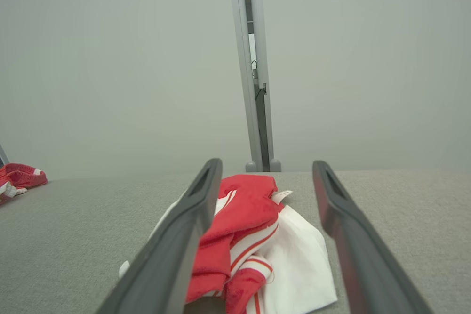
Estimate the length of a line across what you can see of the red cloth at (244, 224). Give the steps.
Real span ≈ 15.0 cm
Edge pixels: (224, 297), (258, 175)
Span in pixels = √((258 - 224)² + (297 - 175)²) = 127 px
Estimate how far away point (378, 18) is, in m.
0.60
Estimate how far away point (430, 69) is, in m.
0.63
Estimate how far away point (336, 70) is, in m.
0.67
